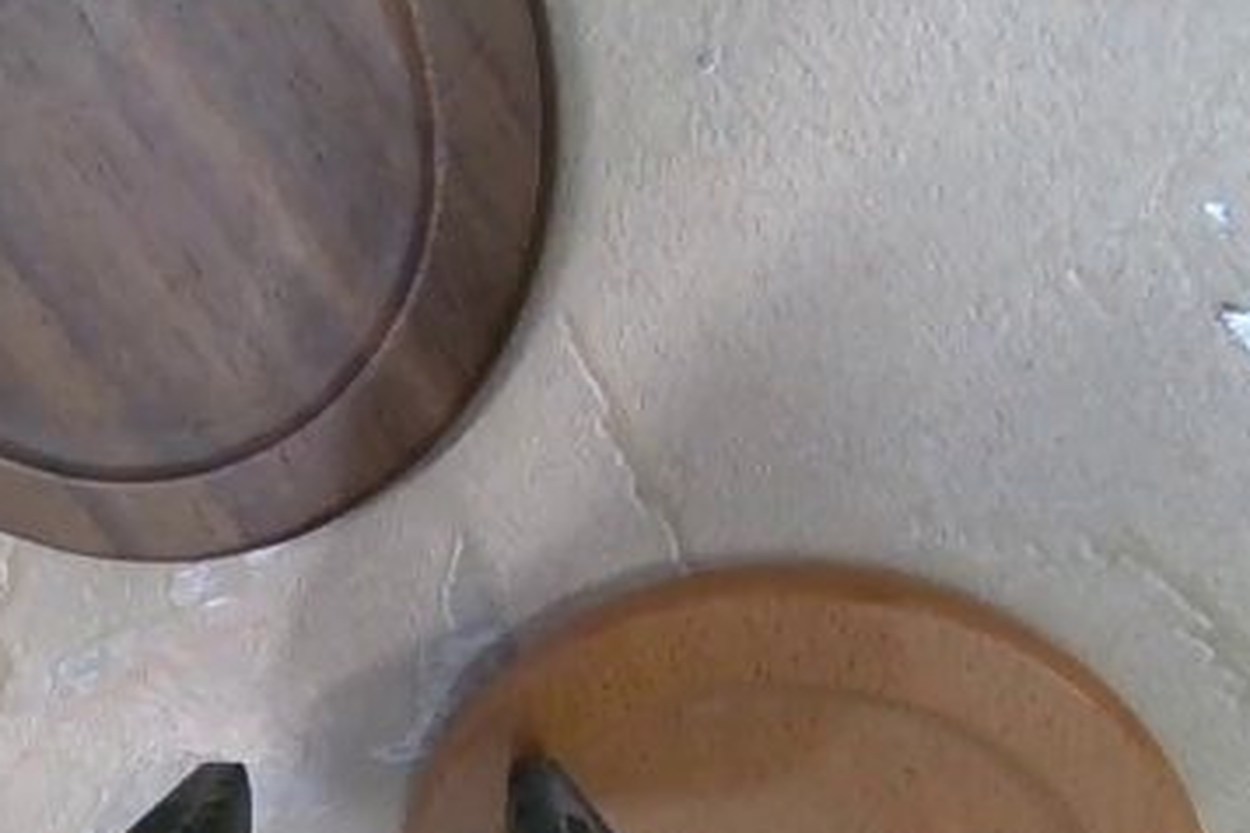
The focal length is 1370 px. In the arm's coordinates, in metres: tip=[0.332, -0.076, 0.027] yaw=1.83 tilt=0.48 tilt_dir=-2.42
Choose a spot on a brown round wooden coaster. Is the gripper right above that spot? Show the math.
Brown round wooden coaster: at (103, 40)
Where the gripper would land: (404, 735)
Gap right in the image ≈ -0.026 m
Gap up in the image ≈ 0.076 m
Image right, in the arm's axes = (cos(yaw), sin(yaw)) = (cos(1.83), sin(1.83)) = (-0.256, 0.967)
Image up, in the arm's axes = (-sin(yaw), cos(yaw)) = (-0.967, -0.256)
Move = gap right × image right + gap up × image up = -0.026 × (-0.256, 0.967) + 0.076 × (-0.967, -0.256) = (-0.067, -0.045) m
Goal = tip + move = (0.332, -0.076) + (-0.067, -0.045) = (0.265, -0.121) m
Distance to move = √((-0.067)² + (-0.045)²) = 0.081 m
Lined up (within 0.02 m)? 0.081 ≥ 0.02, so no
